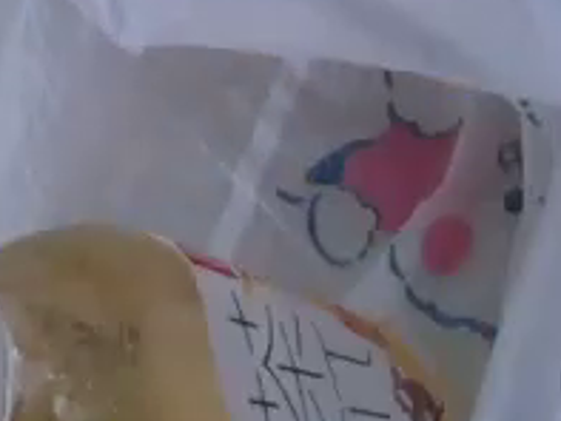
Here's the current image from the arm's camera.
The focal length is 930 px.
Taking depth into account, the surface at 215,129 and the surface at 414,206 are 7.1 cm apart.
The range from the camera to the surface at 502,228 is 26.9 cm.
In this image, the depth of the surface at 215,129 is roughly 30.5 cm.
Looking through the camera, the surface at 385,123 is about 28.3 cm away.
